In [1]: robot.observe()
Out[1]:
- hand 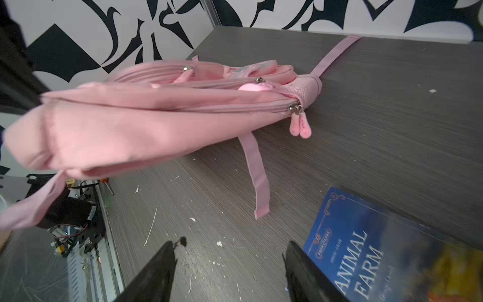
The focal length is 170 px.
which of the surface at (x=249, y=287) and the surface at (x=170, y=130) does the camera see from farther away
the surface at (x=249, y=287)
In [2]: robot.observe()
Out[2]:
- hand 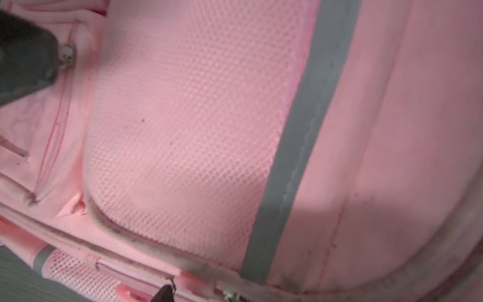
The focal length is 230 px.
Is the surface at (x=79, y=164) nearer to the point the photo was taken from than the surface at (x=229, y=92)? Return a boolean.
false
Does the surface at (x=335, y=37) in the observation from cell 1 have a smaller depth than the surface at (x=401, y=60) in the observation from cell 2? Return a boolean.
false
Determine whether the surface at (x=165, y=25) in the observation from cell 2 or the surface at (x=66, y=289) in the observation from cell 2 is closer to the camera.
the surface at (x=165, y=25) in the observation from cell 2
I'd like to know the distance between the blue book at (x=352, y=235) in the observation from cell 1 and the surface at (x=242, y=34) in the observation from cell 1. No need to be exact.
approximately 0.65 metres
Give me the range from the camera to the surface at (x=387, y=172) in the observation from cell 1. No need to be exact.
approximately 0.25 metres
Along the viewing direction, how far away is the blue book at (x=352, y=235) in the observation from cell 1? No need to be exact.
approximately 0.22 metres
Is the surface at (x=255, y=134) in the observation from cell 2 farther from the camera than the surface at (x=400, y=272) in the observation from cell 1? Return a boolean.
false
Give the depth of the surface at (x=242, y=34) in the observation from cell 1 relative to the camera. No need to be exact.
approximately 0.61 metres
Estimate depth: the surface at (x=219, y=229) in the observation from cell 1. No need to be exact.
approximately 0.31 metres
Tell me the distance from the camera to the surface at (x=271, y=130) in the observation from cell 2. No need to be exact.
approximately 0.07 metres
